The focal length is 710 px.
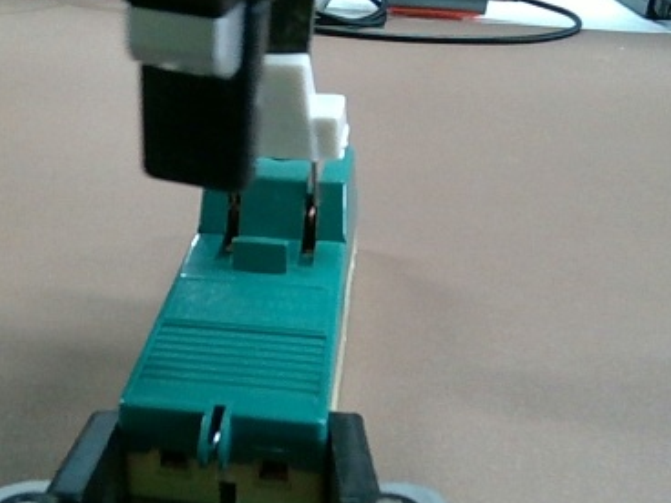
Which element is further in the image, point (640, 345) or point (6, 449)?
point (640, 345)

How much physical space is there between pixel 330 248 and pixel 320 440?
6.5 cm

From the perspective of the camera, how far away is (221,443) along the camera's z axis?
141mm

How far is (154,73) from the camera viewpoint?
0.128 meters

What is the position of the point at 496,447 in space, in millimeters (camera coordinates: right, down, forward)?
(39, 48, 179)

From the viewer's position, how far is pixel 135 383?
149mm

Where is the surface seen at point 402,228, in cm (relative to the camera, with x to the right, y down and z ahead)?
(2.5, -0.9, 27.5)

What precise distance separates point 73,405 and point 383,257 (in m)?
0.119

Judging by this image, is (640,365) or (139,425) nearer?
(139,425)

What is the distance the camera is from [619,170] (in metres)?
0.336

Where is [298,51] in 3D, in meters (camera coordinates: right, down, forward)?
(-0.009, -0.047, 0.164)

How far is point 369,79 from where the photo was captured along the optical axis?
0.444 m

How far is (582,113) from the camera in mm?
401

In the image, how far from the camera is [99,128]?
1.148 feet

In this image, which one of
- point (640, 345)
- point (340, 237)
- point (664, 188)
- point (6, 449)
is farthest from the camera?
point (664, 188)

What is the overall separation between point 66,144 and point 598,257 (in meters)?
0.241

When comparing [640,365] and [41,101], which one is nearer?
[640,365]

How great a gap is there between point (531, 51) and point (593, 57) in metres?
0.042

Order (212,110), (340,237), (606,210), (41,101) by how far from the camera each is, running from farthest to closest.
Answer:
1. (41,101)
2. (606,210)
3. (340,237)
4. (212,110)

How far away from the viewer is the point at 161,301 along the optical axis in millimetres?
224

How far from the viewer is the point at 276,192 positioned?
0.195 m

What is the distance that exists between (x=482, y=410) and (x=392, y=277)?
0.066 metres

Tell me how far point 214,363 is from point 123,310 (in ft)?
0.249
